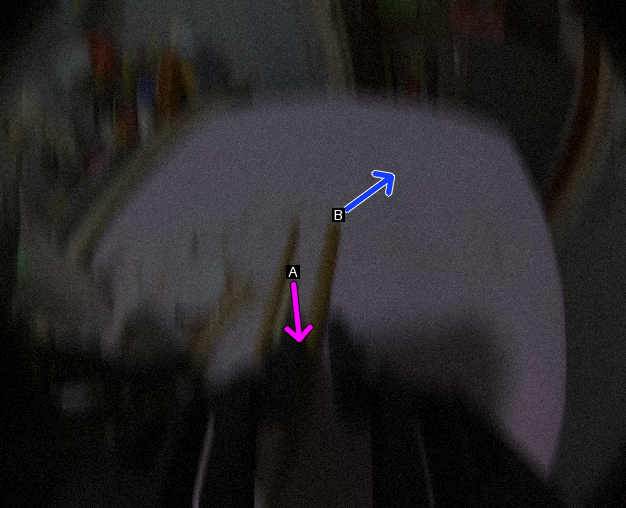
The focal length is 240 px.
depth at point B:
16.8 centimeters
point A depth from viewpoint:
10.9 centimeters
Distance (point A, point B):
13.5 centimeters
